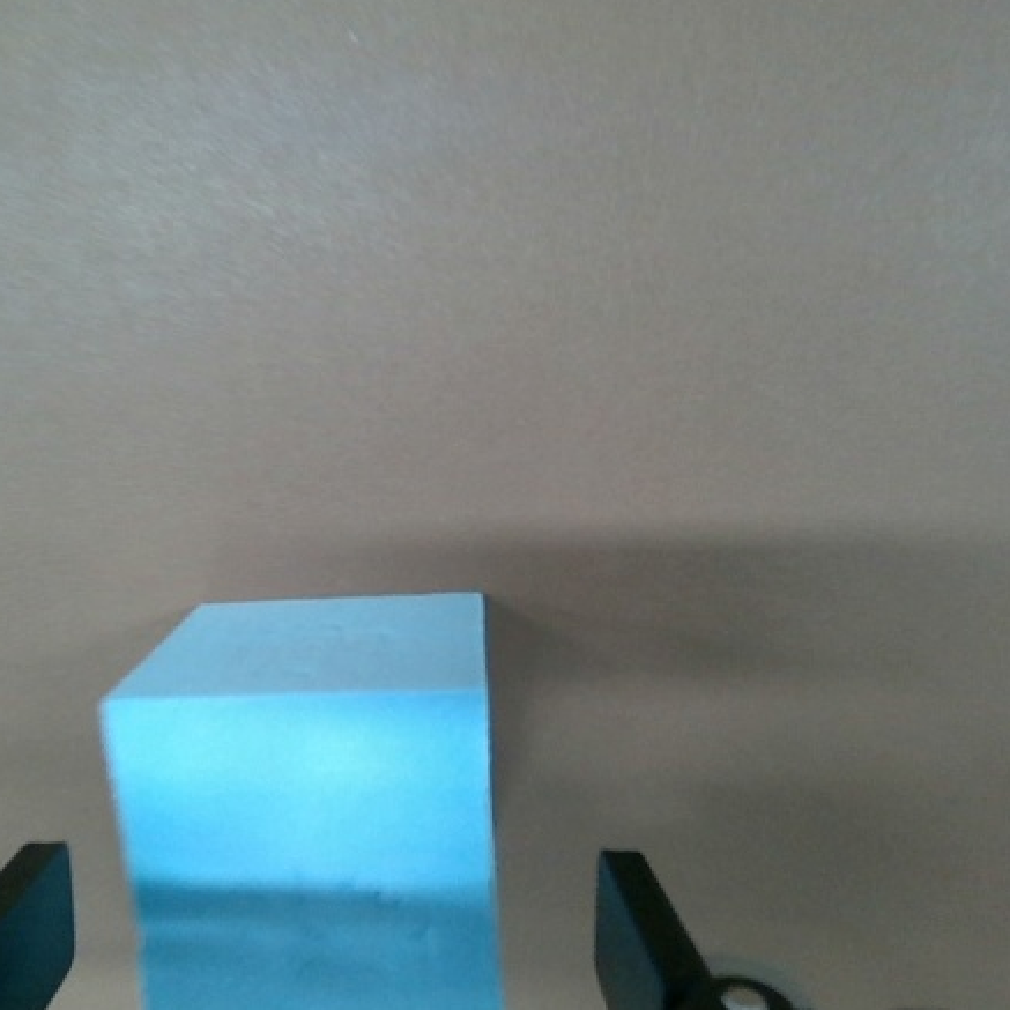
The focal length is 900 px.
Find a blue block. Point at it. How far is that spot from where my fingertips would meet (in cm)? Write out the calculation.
Where the fingertips would meet: at (342, 867), depth ≈ 16.4 cm
Blue block: at (294, 745), depth ≈ 13.7 cm
Forward = object depth − fingertip depth = 13.7 − 16.4 = -2.7 cm
Right of the fingertips ≈ -0.6 cm
Down from the fingertips ≈ -2.9 cm
Straight-line distance = √(forward² + right² + down²) = √((-2.7)² + (-0.6)² + (-2.9)²) = 4.0 cm
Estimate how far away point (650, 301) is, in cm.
18.0
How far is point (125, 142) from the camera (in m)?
0.18
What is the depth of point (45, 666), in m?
0.20
